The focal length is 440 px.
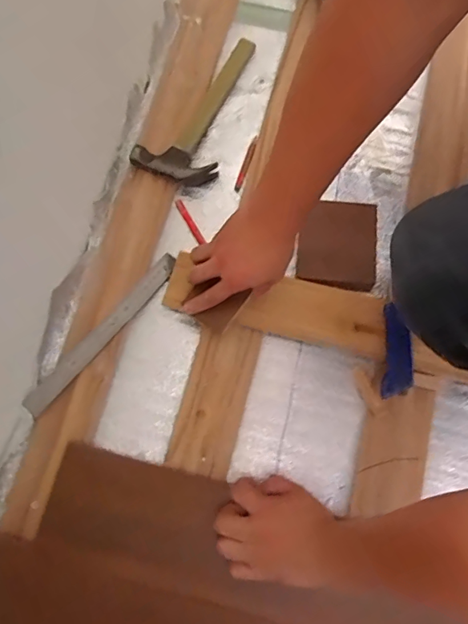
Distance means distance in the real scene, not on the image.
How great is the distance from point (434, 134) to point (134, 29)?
757mm

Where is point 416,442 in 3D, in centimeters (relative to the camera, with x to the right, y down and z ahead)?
(22.8, 16.3, 54.7)

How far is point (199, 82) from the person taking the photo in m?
0.72

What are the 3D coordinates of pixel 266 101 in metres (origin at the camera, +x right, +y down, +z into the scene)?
(0.053, -0.341, 0.708)

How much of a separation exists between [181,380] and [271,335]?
0.14 meters

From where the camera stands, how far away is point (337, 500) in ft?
1.76

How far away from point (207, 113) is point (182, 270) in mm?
271

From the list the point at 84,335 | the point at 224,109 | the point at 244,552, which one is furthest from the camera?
the point at 224,109

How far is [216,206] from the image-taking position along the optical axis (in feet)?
2.15

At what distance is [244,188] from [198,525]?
18.22 inches

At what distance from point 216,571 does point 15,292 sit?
1.453 feet

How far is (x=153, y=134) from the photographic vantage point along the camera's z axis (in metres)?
0.68

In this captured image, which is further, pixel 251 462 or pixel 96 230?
pixel 96 230

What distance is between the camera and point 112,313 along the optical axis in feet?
1.98

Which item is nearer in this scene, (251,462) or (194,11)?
(251,462)

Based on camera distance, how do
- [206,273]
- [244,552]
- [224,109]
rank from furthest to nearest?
[224,109]
[206,273]
[244,552]

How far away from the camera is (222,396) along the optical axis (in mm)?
576

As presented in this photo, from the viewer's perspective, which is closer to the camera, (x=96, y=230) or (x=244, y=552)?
(x=244, y=552)

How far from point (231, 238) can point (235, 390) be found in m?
0.20

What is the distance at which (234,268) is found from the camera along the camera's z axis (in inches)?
20.43

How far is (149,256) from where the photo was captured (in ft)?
2.11

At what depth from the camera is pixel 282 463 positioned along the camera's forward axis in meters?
0.55

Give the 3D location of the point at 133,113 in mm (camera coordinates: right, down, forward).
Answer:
(-154, -305, 675)
